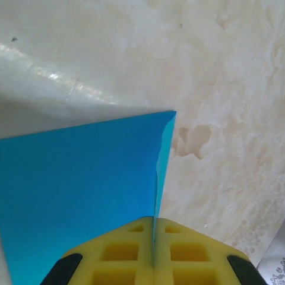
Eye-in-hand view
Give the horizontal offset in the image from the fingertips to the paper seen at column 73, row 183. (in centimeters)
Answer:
4 cm left.
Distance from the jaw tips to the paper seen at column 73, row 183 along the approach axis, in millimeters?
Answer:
23 mm.
